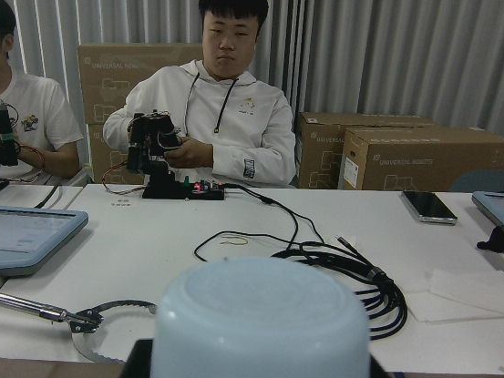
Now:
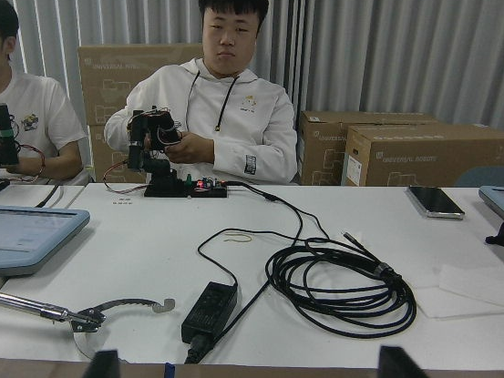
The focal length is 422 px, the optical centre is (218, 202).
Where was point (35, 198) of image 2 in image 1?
[34, 198]
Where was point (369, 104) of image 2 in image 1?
[367, 105]
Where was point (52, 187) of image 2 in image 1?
[51, 187]
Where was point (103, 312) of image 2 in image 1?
[101, 313]
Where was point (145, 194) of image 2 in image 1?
[143, 196]
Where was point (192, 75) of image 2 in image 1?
[192, 76]
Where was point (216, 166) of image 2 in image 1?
[215, 169]
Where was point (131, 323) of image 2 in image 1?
[128, 324]
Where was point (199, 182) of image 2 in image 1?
[196, 184]
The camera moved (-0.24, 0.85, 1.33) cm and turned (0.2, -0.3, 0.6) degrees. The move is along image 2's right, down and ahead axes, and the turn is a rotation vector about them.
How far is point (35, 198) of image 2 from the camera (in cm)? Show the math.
Match in image 1: (34, 198)
Lens distortion: small
Corrected for the turn = (34, 198) rotated by (-0.2, 0.3, -0.6) degrees = (37, 201)
Disparity in y = 201 − 198 = 3 px, too small to triangulate
Depth by eye ≈ 98.2 cm
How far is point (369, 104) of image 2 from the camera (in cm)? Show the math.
Match in image 1: (367, 105)
Lens distortion: small
Corrected for the turn = (367, 105) rotated by (-0.2, 0.3, -0.6) degrees = (368, 105)
Disparity in x = 368 − 369 = -1 px, too small to triangulate
Depth by eye ≈ 319.0 cm
